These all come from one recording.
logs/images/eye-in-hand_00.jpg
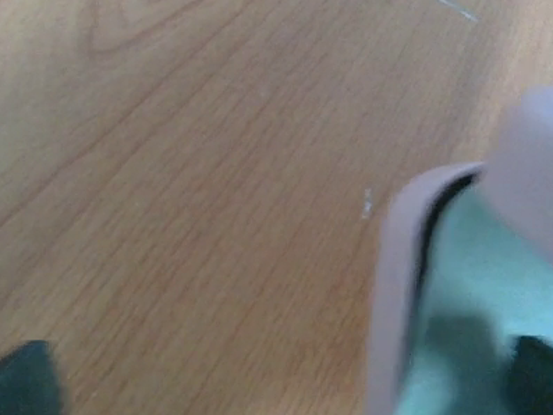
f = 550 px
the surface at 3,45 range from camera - 13.5 centimeters
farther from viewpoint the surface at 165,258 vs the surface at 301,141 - the surface at 301,141
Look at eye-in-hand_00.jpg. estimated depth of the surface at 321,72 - 16.8 centimeters
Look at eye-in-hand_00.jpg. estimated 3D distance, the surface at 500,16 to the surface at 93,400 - 19.3 centimeters
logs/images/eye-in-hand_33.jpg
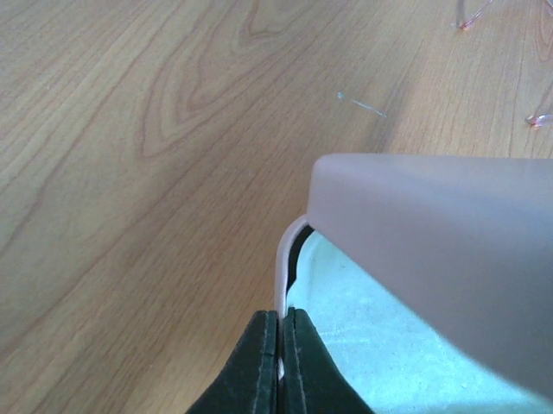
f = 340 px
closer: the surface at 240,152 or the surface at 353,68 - the surface at 240,152
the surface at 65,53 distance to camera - 15.5 centimeters
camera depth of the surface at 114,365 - 12.0 centimeters
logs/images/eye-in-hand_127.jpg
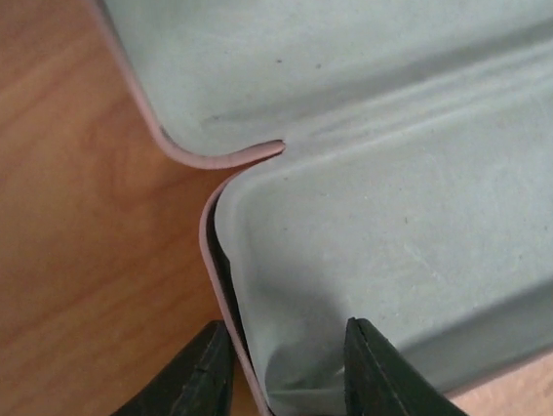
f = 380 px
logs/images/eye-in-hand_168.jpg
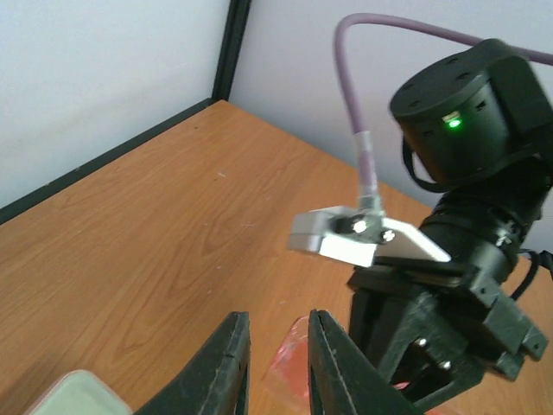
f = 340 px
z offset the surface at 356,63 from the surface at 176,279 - 23.3 centimeters
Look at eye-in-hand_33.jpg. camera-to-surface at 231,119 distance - 17.0 centimeters
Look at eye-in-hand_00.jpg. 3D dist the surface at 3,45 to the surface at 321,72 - 9.0 centimeters
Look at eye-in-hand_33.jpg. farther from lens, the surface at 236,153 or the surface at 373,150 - the surface at 373,150
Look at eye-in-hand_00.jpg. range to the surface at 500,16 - 20.8 centimeters
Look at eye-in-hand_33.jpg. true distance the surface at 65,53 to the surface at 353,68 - 15.8 centimeters
